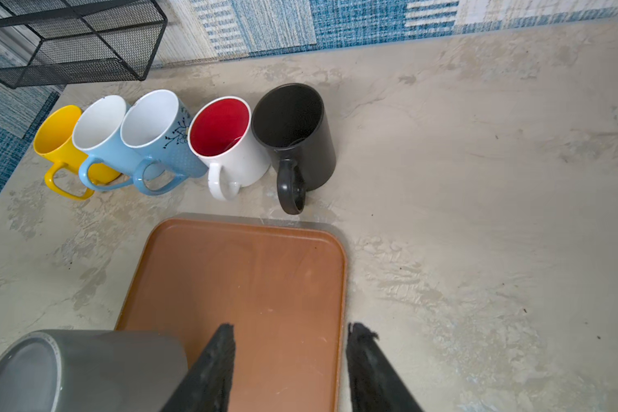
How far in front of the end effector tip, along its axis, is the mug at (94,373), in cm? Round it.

5

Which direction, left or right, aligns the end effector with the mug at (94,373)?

left

